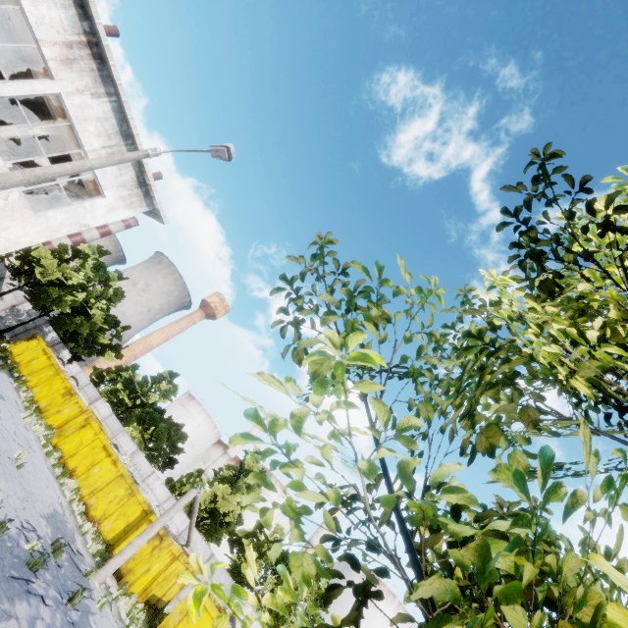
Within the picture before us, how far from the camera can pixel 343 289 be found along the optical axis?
2.33m

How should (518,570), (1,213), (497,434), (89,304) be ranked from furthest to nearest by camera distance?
(89,304)
(1,213)
(497,434)
(518,570)

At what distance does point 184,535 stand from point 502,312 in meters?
27.6

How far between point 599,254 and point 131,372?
1873 inches

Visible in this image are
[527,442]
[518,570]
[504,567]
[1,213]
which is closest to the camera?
[518,570]

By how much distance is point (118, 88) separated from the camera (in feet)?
39.8

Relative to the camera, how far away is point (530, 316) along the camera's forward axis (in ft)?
8.98

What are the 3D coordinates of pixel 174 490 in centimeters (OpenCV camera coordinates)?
(-1549, 1951, 3478)

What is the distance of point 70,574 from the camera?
11.2m

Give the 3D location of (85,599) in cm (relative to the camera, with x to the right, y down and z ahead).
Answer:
(-796, 994, 1095)

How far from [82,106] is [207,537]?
30504 mm

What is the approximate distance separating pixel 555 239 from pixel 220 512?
28.9 meters

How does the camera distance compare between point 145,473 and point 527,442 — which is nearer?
point 527,442

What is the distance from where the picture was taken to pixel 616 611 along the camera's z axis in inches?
48.2

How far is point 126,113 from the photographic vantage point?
12648mm

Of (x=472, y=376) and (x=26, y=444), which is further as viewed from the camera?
(x=26, y=444)

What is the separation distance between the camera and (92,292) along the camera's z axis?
3150 cm

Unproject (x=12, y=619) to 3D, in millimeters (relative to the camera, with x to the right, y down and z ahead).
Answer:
(-6877, 6966, 7156)

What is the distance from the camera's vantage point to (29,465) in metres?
14.7

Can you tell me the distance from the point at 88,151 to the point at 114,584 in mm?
19147

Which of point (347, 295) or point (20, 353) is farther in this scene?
point (20, 353)

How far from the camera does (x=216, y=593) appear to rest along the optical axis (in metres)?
1.63

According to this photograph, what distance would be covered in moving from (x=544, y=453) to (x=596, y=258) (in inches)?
112
